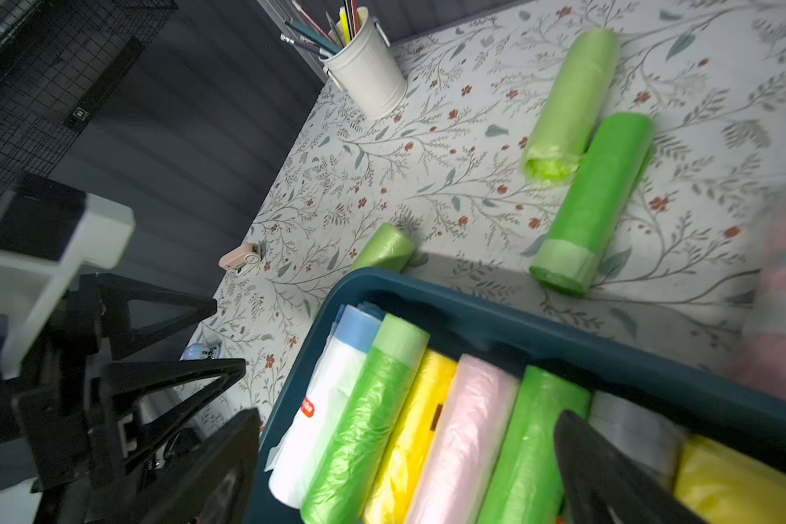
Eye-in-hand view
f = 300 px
Should I tell a person facing the camera to turn to their right from the light green roll @ (x=564, y=127) to find the yellow roll @ (x=397, y=477)?
yes
Approaching the light green roll @ (x=564, y=127) to sweep it apart from the yellow roll @ (x=397, y=477): come at it from the right or left, in camera terms?
left
Suppose the image is rotated 180 degrees. Which of the yellow roll @ (x=397, y=477) or the light green roll @ (x=564, y=127) would end up nearer the top edge?
the yellow roll
